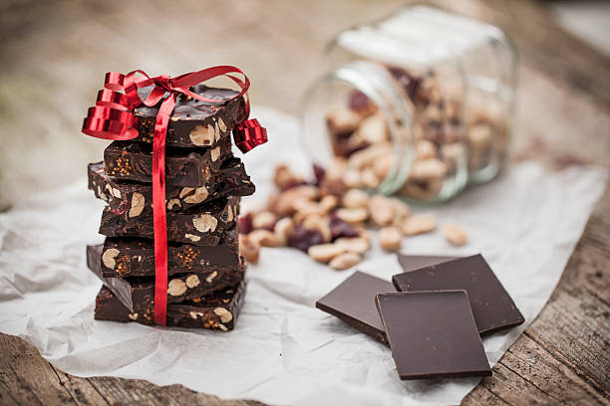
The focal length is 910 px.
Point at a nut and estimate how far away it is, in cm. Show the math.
Location: (324, 252)
Edges: (307, 253), (344, 250)
Apparent size = √((344 - 307)² + (253 - 250)²) = 37 px
True size ≈ 1.5 cm
Distance from the camera = focal length × true size / apparent size = 910 × 1.5 / 37 = 36.9 cm
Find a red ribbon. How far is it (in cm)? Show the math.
Location: (125, 127)
Edges: (158, 322), (162, 76)
Apparent size = √((162 - 158)² + (322 - 76)²) = 246 px
True size ≈ 8.4 cm
Distance from the camera = focal length × true size / apparent size = 910 × 8.4 / 246 = 31.1 cm
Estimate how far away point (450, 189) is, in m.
0.42
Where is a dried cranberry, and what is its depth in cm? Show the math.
Location: (304, 238)
Edges: (288, 239), (323, 237)
Apparent size = √((323 - 288)² + (239 - 237)²) = 35 px
True size ≈ 1.5 cm
Distance from the camera = focal length × true size / apparent size = 910 × 1.5 / 35 = 39.0 cm
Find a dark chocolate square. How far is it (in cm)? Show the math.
Location: (473, 284)
Edges: (395, 275), (524, 319)
Apparent size = √((524 - 395)² + (319 - 275)²) = 136 px
True size ≈ 5.1 cm
Distance from the camera = focal length × true size / apparent size = 910 × 5.1 / 136 = 34.1 cm
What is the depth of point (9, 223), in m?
0.38
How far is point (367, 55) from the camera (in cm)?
42.1
